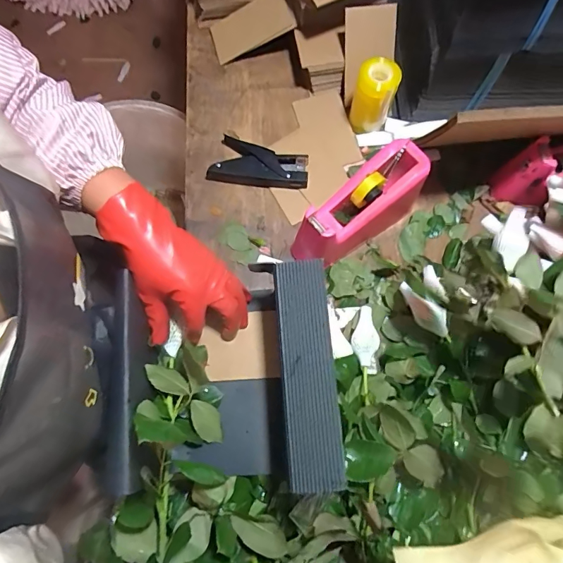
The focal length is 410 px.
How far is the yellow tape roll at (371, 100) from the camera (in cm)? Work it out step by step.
Edge pixels: (383, 57), (364, 133)
Actual size ≈ 12.0 cm
Size in the image = √((383 - 364)² + (133 - 57)²) = 78 px
Depth = focal length · actual size / size in the image = 410 · 12.0 / 78 = 63.1 cm
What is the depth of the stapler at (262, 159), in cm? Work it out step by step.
Edge pixels: (209, 166), (308, 181)
Actual size ≈ 15.5 cm
Size in the image = √((308 - 209)² + (181 - 166)²) = 100 px
Depth = focal length · actual size / size in the image = 410 · 15.5 / 100 = 63.5 cm
